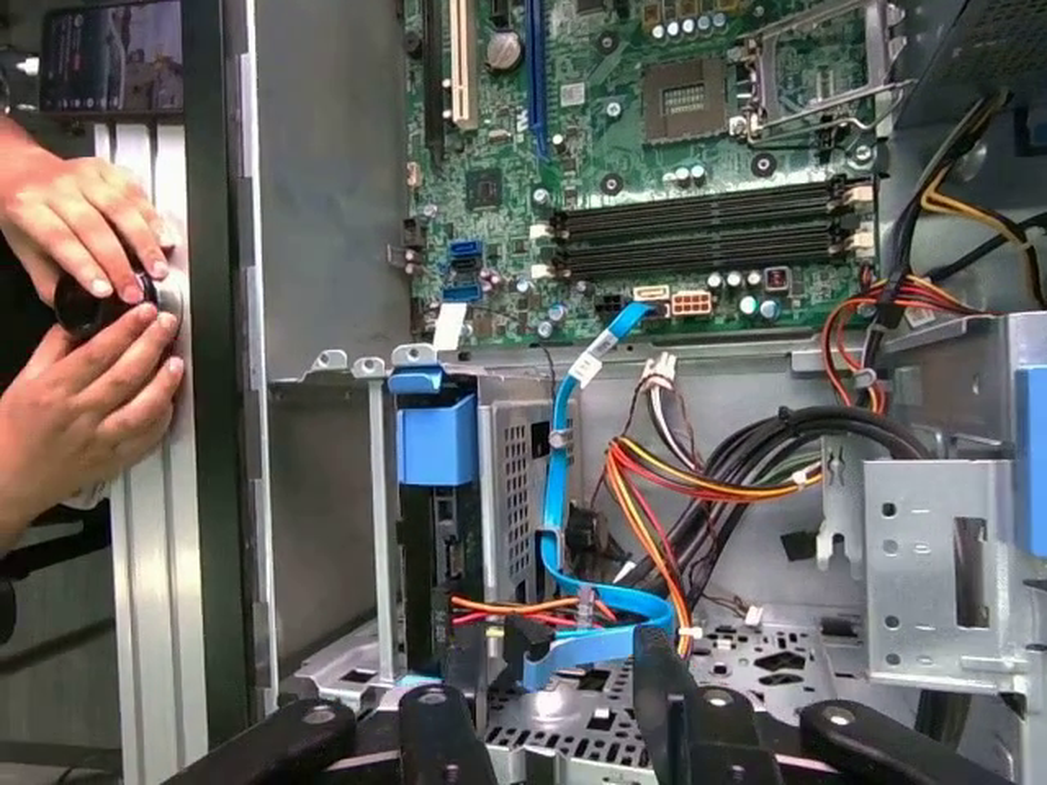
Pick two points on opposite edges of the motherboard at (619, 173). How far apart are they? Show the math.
Physical size ≈ 24.3 cm
Endpoints: (408, 173), (874, 173)
Apparent size = 874 - 408 = 466 px
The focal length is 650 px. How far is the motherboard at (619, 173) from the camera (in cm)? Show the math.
Depth = focal length · physical size / apparent size = 650 · 24.3 / 466 = 33.9 cm
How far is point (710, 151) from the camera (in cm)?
32.5
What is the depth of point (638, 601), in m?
0.24
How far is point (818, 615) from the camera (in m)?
0.33
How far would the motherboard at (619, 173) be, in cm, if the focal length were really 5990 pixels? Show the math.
Depth = focal length · physical size / apparent size = 5990 · 24.3 / 466 = 312.4 cm
